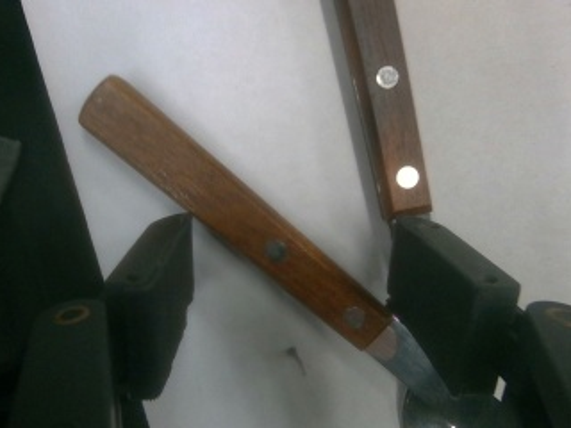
Q1. How far away from the viewer does the slanted handle at x=234, y=209 sit? (Unit: m) A rough figure will do. Leave out the unit.
A1. 0.10

Q2. Estimate the distance from the camera to the spot at pixel x=279, y=291. (Unit: m) A rough figure will do. Leave out the unit.
A2. 0.12

Q3. Camera-to-spot at pixel x=459, y=120 range? (Unit: m) A rough figure will do. Leave out the unit.
A3. 0.12

Q4. Tell me which of the spot at pixel x=286, y=214 and the spot at pixel x=402, y=298 is more distant from the lens.
A4. spot at pixel x=286, y=214

Q5. For this photo, is the spot at pixel x=152, y=346 or the spot at pixel x=368, y=225 closer to the camera?
A5. spot at pixel x=152, y=346

Q6. What is the depth value of the spot at pixel x=514, y=188? (Unit: m) A rough figure will do. Leave out the unit.
A6. 0.12

Q7. Tell me how far it is between the spot at pixel x=368, y=225 and the slanted handle at x=234, y=209. (Unit: m) A rough figure will do. Leave out the unit.
A7. 0.04

